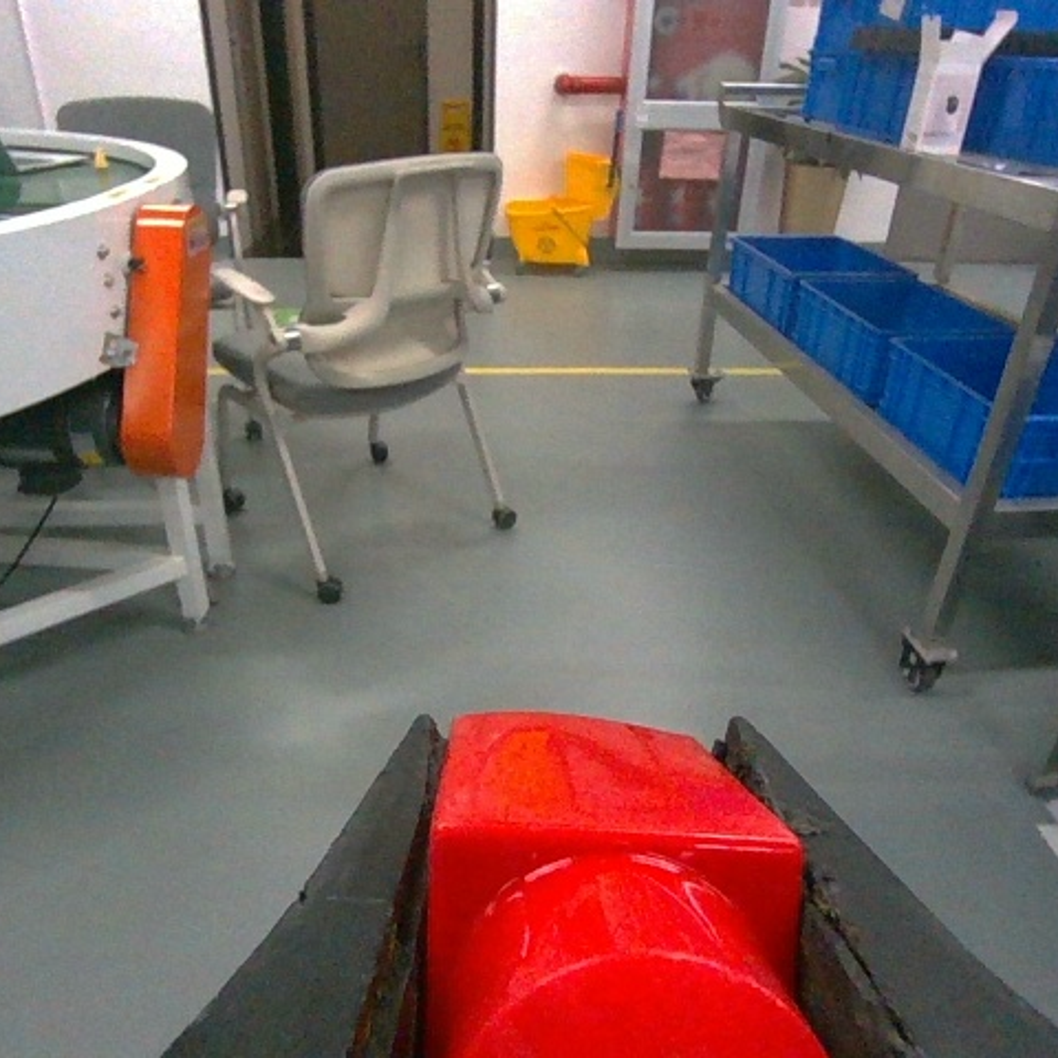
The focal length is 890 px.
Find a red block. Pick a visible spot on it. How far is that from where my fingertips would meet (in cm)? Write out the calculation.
Where the fingertips would meet: pixel (572, 752), depth ≈ 10.1 cm
Red block: pixel (607, 871), depth ≈ 7.3 cm
Ahead = object depth - fingertip depth = 7.3 - 10.1 = -2.8 cm
Right of the fingertips ≈ 0.0 cm
Down from the fingertips ≈ 0.3 cm
Total distance = sqrt(ahead^2 + right^2 + down^2) = sqrt((-2.8)^2 + 0.0^2 + 0.3^2) = 2.8 cm
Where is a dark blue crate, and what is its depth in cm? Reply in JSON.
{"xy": [847, 320], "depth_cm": 195.9}
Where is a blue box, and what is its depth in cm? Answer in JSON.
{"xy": [1039, 109], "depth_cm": 164.7}
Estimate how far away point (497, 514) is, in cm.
217.6
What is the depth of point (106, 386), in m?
1.430
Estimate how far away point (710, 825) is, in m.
0.077
